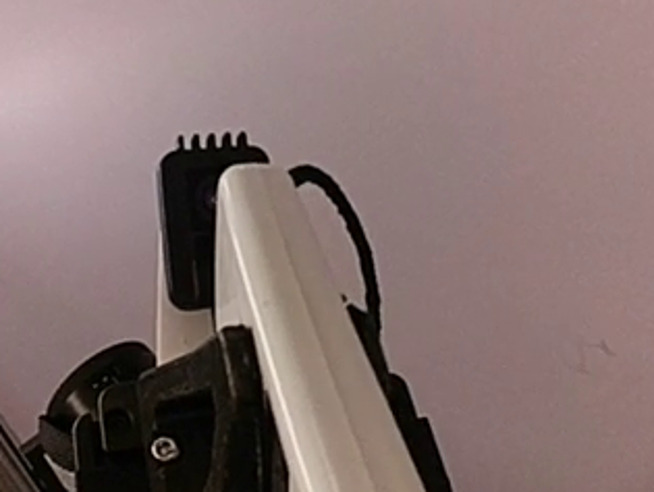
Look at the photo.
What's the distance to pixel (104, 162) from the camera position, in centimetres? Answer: Its depth is about 63.2cm.
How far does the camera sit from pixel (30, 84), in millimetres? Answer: The camera is 625mm from pixel (30, 84).
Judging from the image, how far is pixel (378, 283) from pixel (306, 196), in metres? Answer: Somewhere around 0.101m.
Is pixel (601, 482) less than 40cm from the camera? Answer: no
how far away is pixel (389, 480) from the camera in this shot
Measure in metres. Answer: Somewhere near 0.088m.
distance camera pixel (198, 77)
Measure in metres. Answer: About 0.615m from the camera.
